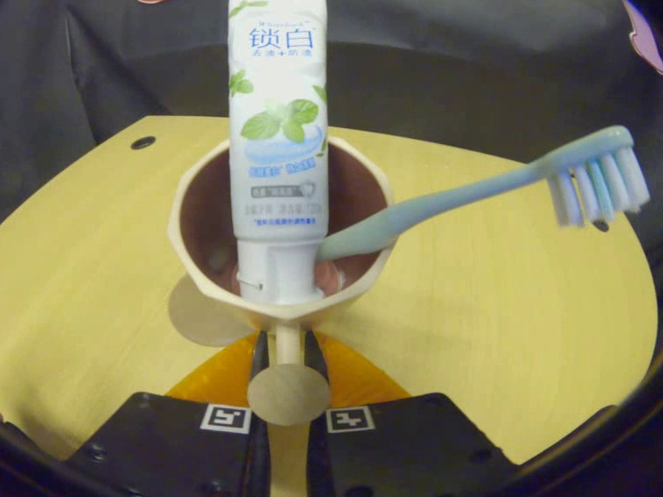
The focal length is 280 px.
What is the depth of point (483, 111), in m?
0.339
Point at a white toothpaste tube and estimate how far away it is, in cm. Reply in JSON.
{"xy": [276, 10], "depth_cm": 7.6}
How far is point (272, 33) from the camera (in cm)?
8.0
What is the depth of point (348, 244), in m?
0.088
